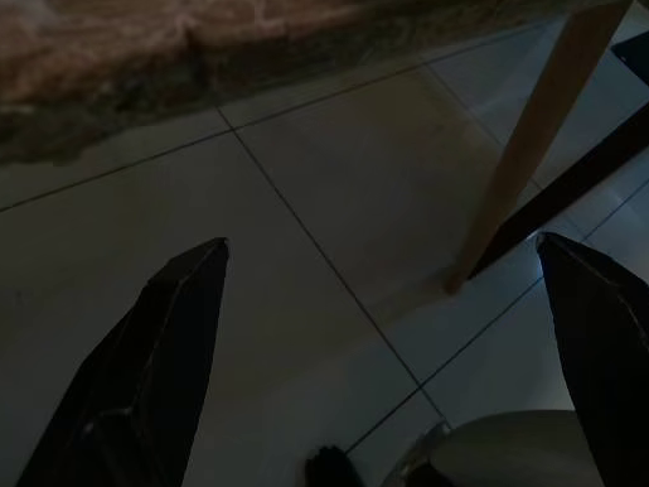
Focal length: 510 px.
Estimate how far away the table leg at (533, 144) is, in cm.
57.7
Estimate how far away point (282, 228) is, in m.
0.93
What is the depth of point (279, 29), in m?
0.08
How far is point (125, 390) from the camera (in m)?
0.07
